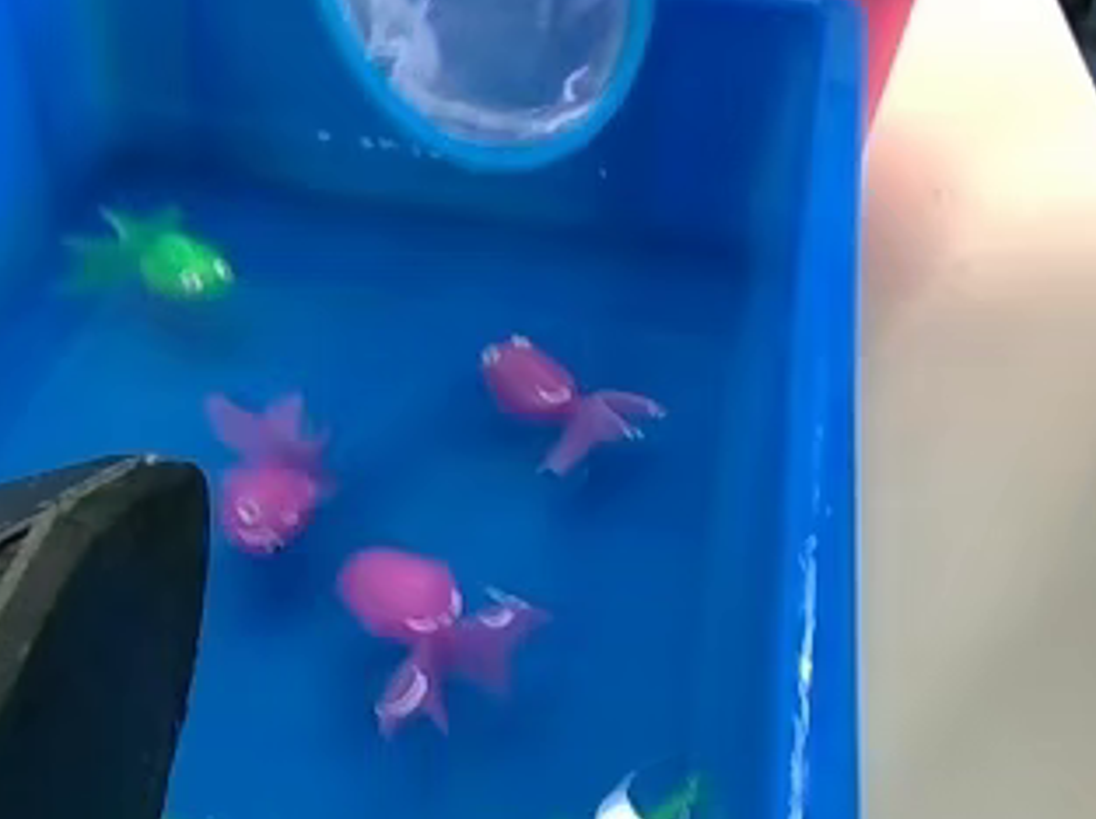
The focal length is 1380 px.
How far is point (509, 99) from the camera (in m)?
0.276
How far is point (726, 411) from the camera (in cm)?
28.9
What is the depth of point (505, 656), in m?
0.235
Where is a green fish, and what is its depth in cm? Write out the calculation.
Position in the image: (148, 250)
Endpoints: (71, 253), (218, 253)
Size in pixels = 218 − 71 = 147 px
Actual size ≈ 3.5 cm
Depth = focal length × actual size / size in pixels = 1380 × 3.5 / 147 = 32.9 cm
